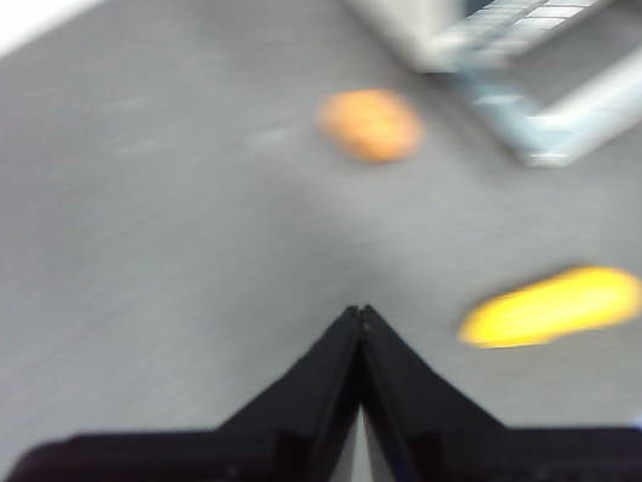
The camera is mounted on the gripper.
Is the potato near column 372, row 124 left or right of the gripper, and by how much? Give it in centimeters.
Right by 1.2cm
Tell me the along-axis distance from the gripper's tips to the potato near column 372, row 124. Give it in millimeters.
421mm
